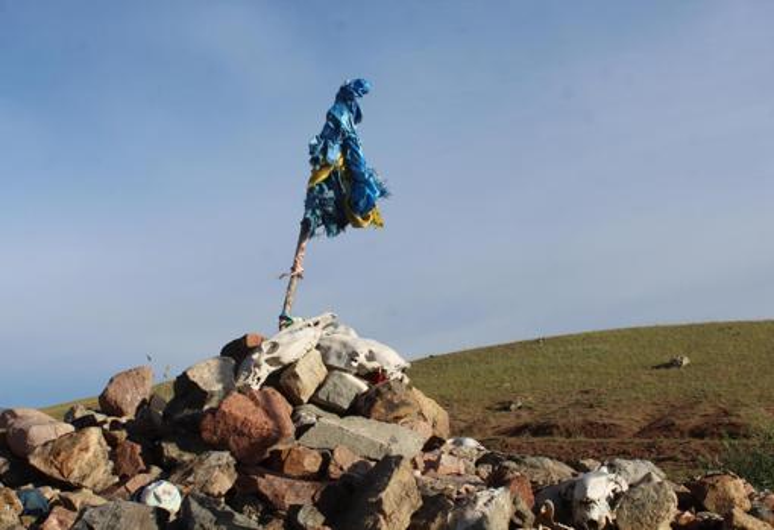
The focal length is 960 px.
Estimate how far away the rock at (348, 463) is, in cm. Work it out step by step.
Endpoints: (328, 463), (374, 463)
Real size ≈ 38.5 cm
Size in the image = 374 − 328 = 46 px
Depth = focal length × real size / size in the image = 960 × 38.5 / 46 = 803.5 cm
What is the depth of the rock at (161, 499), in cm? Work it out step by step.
Endpoints: (143, 489), (181, 502)
Real size ≈ 31.8 cm
Size in the image = √((181 − 143)² + (502 − 489)²) = 40 px
Depth = focal length × real size / size in the image = 960 × 31.8 / 40 = 763.2 cm
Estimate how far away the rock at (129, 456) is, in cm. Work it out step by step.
Endpoints: (122, 440), (132, 477)
Real size ≈ 33.2 cm
Size in the image = √((132 − 122)² + (477 − 440)²) = 38 px
Depth = focal length × real size / size in the image = 960 × 33.2 / 38 = 838.7 cm
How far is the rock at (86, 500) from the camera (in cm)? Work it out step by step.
Endpoints: (61, 504), (104, 497)
Real size ≈ 35.2 cm
Size in the image = √((104 − 61)² + (504 − 497)²) = 44 px
Depth = focal length × real size / size in the image = 960 × 35.2 / 44 = 768.0 cm
